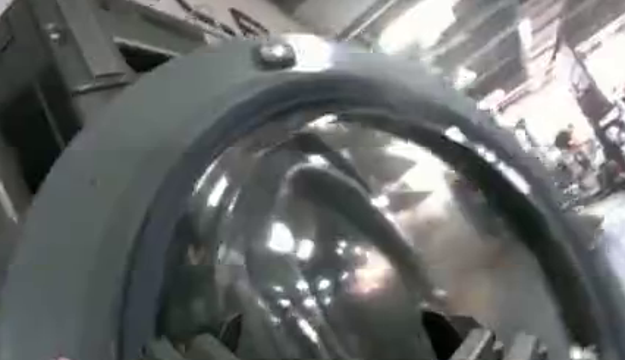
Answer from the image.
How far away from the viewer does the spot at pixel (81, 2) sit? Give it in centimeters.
About 51.3 cm

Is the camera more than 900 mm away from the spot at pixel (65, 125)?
Nope

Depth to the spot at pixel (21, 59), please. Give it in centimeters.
About 46.2 cm

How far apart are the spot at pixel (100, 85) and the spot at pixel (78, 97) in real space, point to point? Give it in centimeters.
About 2.6 cm

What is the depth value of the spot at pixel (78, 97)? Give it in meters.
About 0.445 m

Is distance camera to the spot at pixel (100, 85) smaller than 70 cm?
Yep

